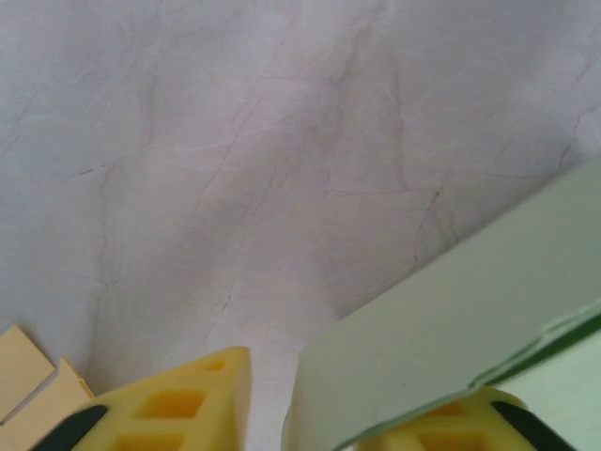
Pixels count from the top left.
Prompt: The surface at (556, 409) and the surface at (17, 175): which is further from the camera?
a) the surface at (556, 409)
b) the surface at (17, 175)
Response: b

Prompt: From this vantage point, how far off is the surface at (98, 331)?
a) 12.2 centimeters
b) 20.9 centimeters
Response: b

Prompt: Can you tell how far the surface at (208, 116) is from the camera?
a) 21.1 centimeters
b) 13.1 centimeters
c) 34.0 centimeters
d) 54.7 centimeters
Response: a

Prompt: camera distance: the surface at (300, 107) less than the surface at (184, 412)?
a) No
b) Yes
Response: a

